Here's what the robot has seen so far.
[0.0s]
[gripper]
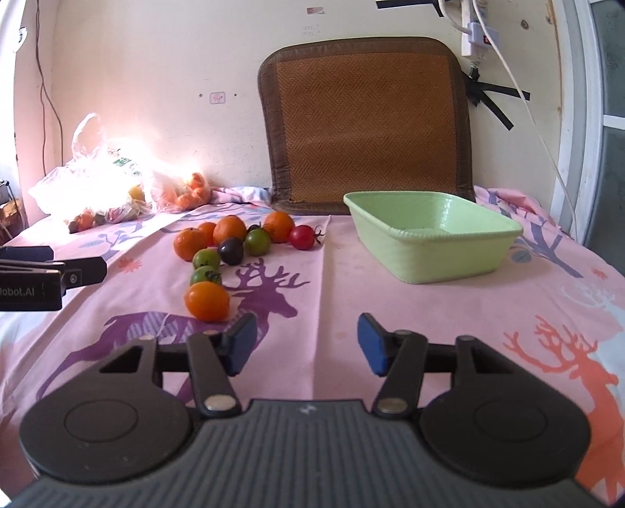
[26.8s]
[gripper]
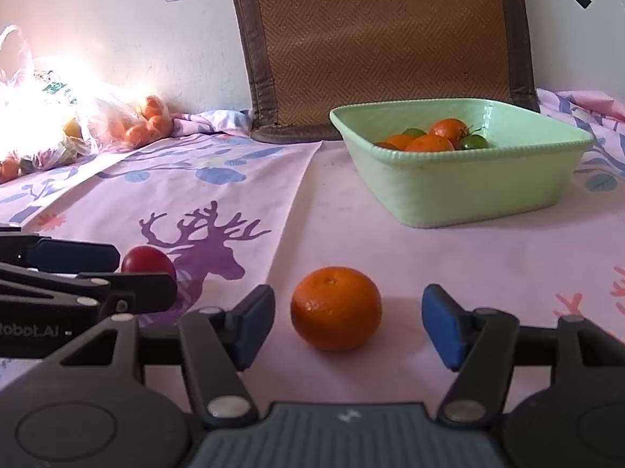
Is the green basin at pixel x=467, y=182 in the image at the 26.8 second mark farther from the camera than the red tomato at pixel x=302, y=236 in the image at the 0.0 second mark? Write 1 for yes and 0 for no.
0

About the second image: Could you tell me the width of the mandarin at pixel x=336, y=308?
37 millimetres

